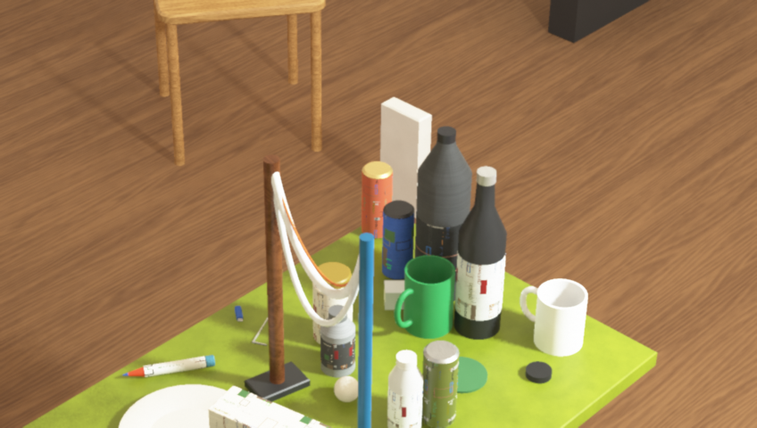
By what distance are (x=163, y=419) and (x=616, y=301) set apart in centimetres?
174.6

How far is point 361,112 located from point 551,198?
2.191 ft

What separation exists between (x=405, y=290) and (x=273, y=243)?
307 millimetres

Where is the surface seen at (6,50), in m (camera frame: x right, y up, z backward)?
(-1.133, 0.499, -4.947)

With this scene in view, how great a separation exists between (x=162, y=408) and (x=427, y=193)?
0.539 meters

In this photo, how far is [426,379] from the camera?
95.01 inches

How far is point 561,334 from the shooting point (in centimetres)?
258.1

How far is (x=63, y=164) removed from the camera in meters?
4.422

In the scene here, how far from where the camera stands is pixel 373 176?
279.1 centimetres

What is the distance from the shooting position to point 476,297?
258.8 cm

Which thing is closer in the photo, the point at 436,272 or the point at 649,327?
the point at 436,272

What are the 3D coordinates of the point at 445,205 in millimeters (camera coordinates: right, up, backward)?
(107, 14, -2603)

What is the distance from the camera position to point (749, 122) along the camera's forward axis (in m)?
4.660

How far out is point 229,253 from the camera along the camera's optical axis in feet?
13.424

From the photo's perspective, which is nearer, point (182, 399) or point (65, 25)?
point (182, 399)

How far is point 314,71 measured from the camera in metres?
4.354

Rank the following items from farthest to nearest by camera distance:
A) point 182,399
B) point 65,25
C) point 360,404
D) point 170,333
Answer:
point 65,25 > point 170,333 > point 182,399 > point 360,404
